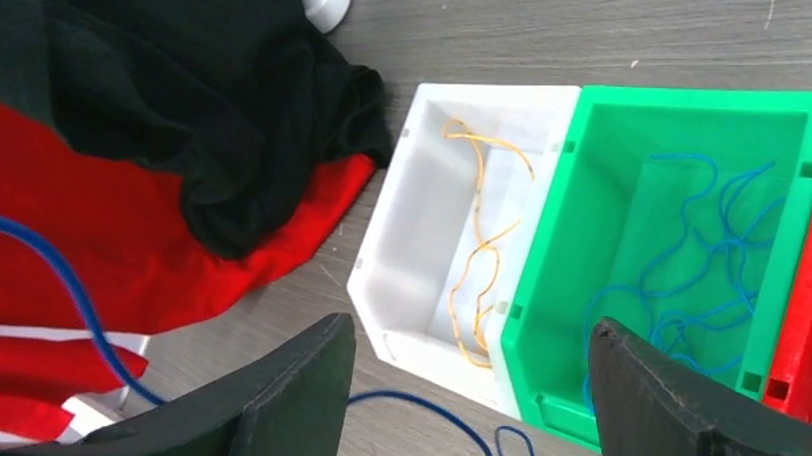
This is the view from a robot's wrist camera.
Along the gripper's pointing direction, the white bin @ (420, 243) lies ahead of the fingertips by 7.1 inches.
Laterally, the white bin lies away from the gripper tips by 1.4 inches to the left.
